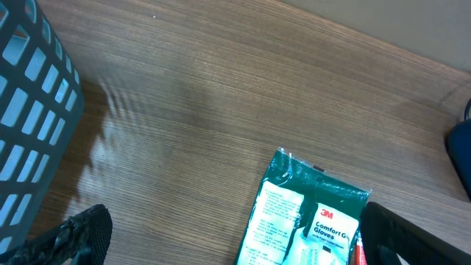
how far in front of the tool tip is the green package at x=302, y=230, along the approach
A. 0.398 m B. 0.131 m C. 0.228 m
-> B. 0.131 m
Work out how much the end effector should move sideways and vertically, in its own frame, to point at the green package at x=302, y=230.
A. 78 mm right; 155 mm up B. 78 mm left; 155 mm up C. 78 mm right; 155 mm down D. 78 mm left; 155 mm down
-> C. 78 mm right; 155 mm down
